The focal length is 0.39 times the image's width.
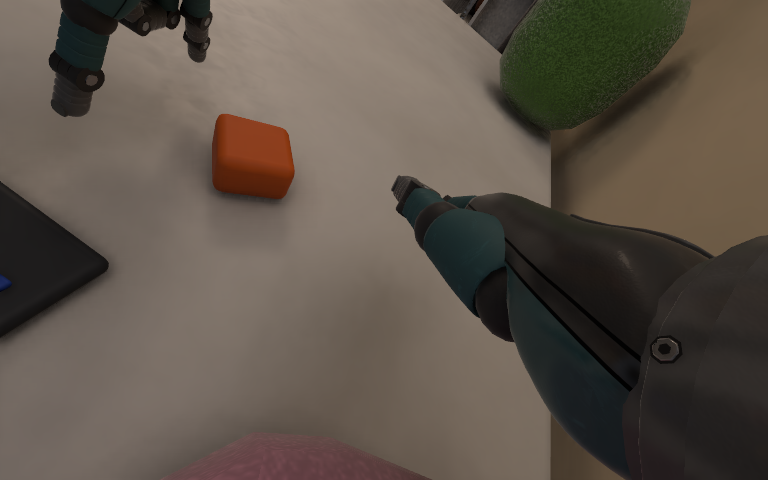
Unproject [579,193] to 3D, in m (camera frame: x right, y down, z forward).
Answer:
(0.421, -0.100, 0.682)

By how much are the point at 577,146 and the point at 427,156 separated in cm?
61.5

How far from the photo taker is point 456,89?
28.34 inches

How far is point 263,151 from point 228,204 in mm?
52

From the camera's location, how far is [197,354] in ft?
0.632

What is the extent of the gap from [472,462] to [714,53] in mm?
859

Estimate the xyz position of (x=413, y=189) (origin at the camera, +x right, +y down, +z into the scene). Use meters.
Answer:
(0.014, -0.024, 0.151)

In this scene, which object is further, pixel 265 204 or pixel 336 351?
pixel 265 204

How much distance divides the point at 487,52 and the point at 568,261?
4.220ft

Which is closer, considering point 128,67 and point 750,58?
point 128,67

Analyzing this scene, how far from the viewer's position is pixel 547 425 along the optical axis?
30.7 cm

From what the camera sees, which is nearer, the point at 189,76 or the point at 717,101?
the point at 189,76

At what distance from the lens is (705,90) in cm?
55.5

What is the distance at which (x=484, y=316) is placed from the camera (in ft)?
0.287

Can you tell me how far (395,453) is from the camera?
8.65 inches

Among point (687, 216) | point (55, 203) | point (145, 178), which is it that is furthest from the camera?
point (687, 216)

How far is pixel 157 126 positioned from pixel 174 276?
0.466 ft

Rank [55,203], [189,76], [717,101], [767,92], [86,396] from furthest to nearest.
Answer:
[717,101] → [767,92] → [189,76] → [55,203] → [86,396]

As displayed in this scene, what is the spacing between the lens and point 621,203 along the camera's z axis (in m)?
0.540

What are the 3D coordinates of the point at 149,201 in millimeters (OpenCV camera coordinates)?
(-169, -28, 229)

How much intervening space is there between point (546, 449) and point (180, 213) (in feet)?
1.220

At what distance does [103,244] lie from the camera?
199 mm

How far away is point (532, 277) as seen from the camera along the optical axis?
0.235 ft
